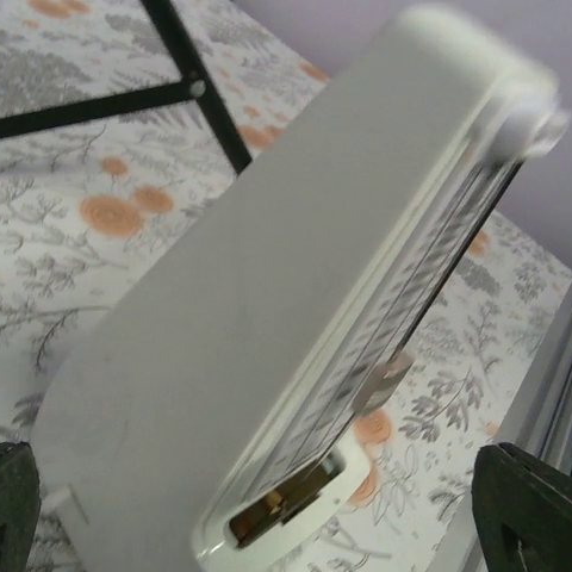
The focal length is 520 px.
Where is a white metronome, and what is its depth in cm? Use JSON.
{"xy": [201, 459], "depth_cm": 13.6}
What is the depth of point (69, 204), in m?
0.317
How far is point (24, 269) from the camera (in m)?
0.268
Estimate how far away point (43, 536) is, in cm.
18.7
